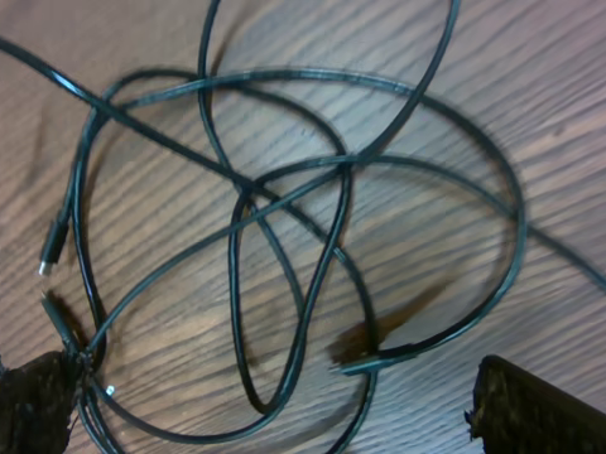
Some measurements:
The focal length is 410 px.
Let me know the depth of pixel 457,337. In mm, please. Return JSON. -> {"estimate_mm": 202}
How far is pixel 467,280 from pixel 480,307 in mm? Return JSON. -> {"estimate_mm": 13}
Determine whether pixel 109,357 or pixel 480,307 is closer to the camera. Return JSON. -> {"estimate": "pixel 480,307"}
